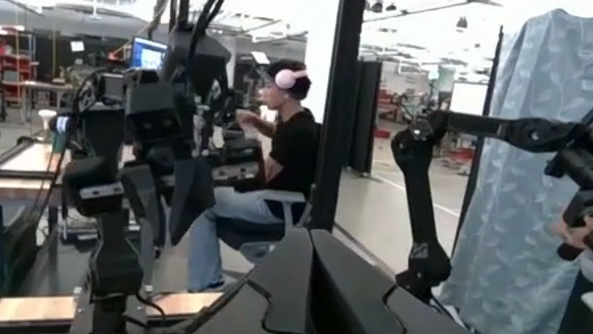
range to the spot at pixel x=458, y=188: 5.34 m
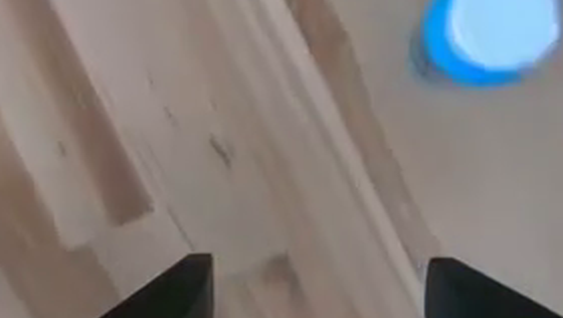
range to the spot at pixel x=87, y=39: 0.27 m
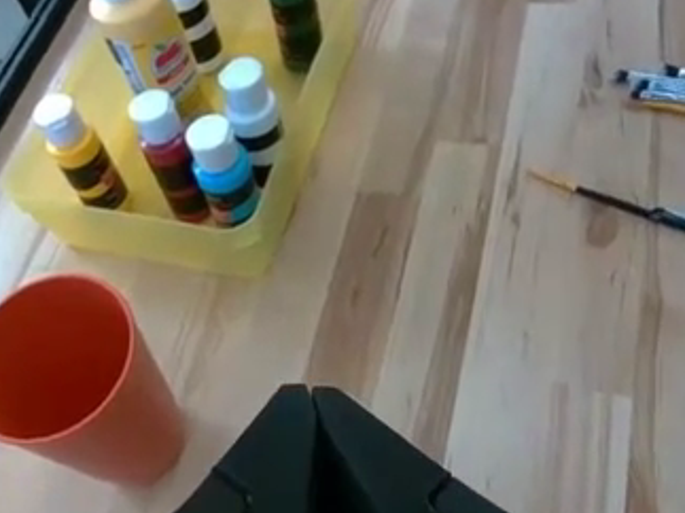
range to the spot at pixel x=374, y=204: 0.47 m
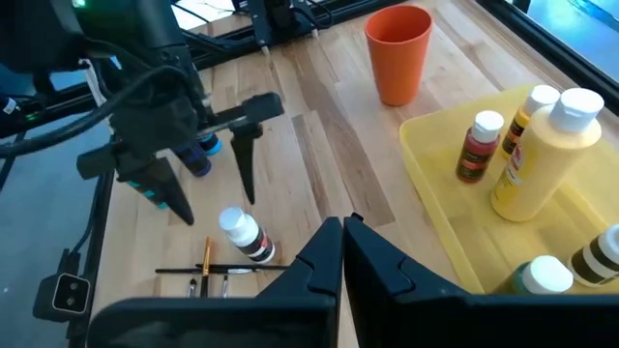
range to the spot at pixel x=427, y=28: 0.38 m
